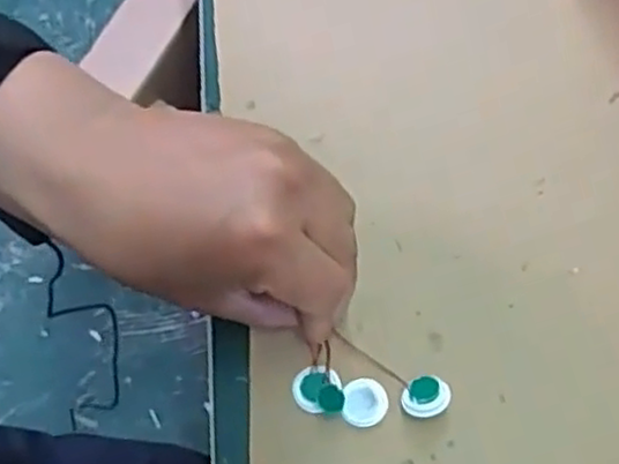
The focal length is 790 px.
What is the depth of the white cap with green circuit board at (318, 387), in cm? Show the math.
Opposite edges: (291, 391), (344, 391)
Real span ≈ 2.5 cm
Span in pixels = 344 - 291 = 53 px
Depth = focal length * real span / span in pixels = 790 * 2.5 / 53 = 37.3 cm
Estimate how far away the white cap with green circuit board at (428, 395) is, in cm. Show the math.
Opposite edges: (399, 397), (452, 397)
Real span ≈ 2.5 cm
Span in pixels = 452 - 399 = 53 px
Depth = focal length * real span / span in pixels = 790 * 2.5 / 53 = 37.3 cm
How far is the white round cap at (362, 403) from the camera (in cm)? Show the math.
Opposite edges: (365, 377), (365, 429)
Real span ≈ 2.5 cm
Span in pixels = 429 - 377 = 52 px
Depth = focal length * real span / span in pixels = 790 * 2.5 / 52 = 38.0 cm
